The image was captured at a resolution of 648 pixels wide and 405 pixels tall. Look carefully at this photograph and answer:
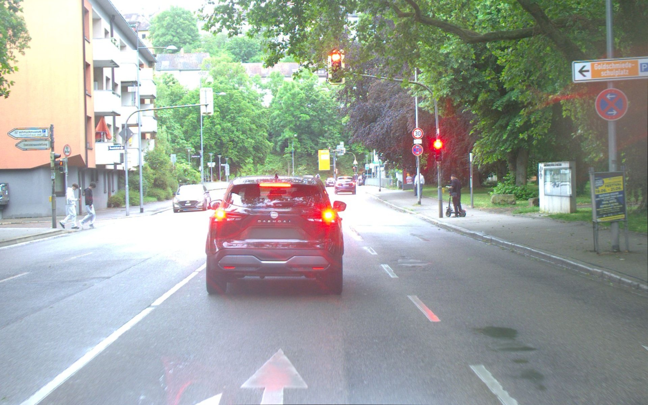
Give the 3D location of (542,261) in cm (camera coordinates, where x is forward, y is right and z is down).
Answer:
(2260, 432, 121)

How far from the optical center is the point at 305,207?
47.9ft

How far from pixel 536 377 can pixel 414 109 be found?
68120 millimetres

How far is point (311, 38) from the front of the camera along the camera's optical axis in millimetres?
33975

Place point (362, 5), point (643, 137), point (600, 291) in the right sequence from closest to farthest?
1. point (600, 291)
2. point (643, 137)
3. point (362, 5)

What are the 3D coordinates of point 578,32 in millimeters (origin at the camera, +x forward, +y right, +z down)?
(32943, 7313, -4707)

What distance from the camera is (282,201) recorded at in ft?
48.0

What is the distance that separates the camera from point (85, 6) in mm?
56264

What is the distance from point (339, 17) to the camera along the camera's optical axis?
3621 centimetres

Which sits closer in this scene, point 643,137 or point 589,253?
point 589,253

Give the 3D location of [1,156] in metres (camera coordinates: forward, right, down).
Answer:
(56.13, -15.55, -2.03)

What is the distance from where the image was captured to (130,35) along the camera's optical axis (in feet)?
246

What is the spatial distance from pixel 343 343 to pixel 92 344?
2358 millimetres

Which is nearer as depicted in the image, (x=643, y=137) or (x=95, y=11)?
(x=643, y=137)

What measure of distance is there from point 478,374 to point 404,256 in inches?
567

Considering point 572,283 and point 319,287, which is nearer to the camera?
point 319,287

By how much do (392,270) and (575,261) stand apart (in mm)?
3670

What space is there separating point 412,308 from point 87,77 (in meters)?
44.4

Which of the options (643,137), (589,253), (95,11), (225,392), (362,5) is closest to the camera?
(225,392)

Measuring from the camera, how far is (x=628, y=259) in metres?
20.7

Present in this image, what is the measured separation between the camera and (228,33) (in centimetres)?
3252

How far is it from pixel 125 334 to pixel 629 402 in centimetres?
526

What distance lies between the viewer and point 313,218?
575 inches
